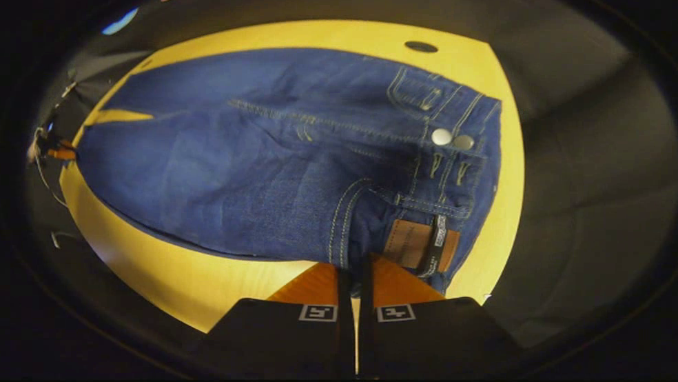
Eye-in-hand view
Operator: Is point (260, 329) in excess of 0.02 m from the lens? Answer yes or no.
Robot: Yes
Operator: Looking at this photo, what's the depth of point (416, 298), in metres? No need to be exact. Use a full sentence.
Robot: From the lens, point (416, 298) is about 0.08 m away.
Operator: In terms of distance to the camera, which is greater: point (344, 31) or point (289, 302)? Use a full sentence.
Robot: Seen from the camera, of point (344, 31) and point (289, 302) the further one is point (344, 31).
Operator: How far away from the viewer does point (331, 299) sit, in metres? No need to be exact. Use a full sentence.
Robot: From the viewpoint of this photo, point (331, 299) is 0.09 m away.
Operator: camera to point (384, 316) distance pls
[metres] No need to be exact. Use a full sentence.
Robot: Point (384, 316) is at a depth of 0.07 m.
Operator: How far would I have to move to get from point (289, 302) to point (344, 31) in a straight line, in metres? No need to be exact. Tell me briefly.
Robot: Straight-line distance, point (289, 302) to point (344, 31): 0.43 m.
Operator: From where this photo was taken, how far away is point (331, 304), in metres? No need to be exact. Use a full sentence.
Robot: The camera is separated from point (331, 304) by 0.08 m.
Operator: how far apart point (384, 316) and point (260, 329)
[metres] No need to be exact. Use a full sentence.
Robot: As the crow flies, point (384, 316) to point (260, 329) is 0.05 m.
